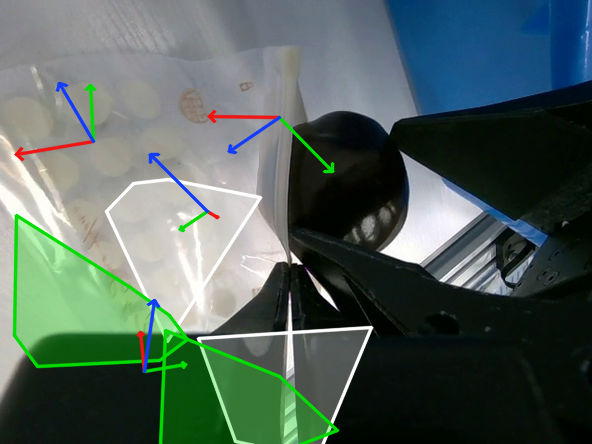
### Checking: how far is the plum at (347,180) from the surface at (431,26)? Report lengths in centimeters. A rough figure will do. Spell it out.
Twelve centimetres

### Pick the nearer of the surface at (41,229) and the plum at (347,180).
The plum at (347,180)

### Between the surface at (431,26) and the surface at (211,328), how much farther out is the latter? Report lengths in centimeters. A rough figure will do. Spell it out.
Seven centimetres

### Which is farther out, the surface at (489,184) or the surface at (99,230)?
The surface at (99,230)

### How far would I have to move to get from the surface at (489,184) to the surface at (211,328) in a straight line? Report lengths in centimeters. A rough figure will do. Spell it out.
Twenty centimetres

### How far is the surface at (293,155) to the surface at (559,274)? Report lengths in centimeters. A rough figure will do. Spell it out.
Ten centimetres

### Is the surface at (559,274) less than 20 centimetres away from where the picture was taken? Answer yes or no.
Yes

